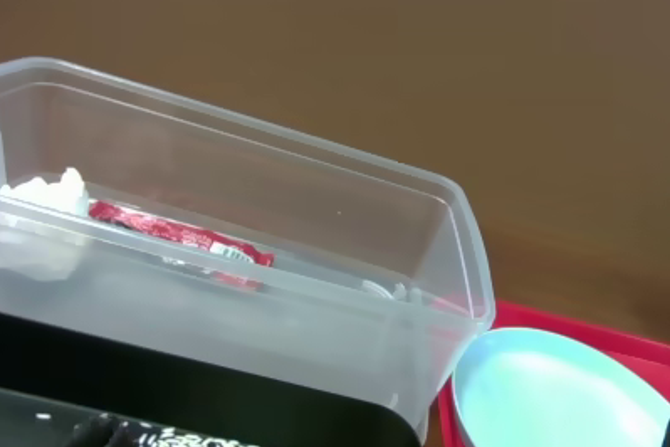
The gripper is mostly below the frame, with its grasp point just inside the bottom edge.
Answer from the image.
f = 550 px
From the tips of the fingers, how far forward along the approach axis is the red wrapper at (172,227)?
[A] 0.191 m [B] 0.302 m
B
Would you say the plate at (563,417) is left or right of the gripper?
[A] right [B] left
A
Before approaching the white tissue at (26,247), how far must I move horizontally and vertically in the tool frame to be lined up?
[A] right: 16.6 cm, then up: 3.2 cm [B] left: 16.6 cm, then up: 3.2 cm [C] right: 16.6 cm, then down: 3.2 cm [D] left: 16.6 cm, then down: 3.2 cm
D
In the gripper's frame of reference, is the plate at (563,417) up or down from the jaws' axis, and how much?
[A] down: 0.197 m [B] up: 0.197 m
A
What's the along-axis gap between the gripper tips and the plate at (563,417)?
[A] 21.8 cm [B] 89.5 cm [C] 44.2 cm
A
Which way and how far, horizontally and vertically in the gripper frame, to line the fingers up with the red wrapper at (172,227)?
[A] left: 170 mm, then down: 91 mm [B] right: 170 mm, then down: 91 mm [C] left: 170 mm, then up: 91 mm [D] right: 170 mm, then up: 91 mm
A
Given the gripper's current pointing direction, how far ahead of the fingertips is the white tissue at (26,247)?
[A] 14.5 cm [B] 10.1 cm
A
